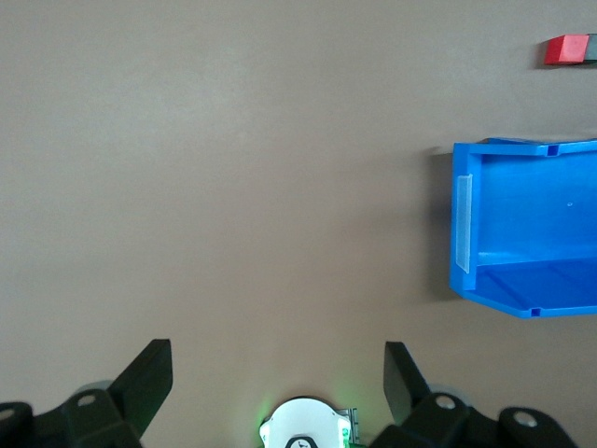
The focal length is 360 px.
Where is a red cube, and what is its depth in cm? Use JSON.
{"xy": [563, 49], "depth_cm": 50.4}
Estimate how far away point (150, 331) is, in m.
0.68
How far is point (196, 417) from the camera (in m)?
0.73
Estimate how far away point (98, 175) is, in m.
0.60
